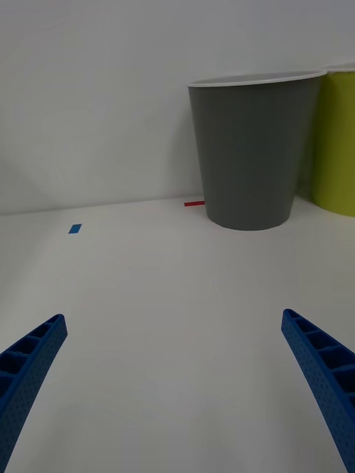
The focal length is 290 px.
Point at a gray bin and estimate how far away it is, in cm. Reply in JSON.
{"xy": [251, 146], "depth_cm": 41.1}
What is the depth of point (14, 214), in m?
0.656
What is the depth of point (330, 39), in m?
0.509
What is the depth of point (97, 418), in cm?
24.5
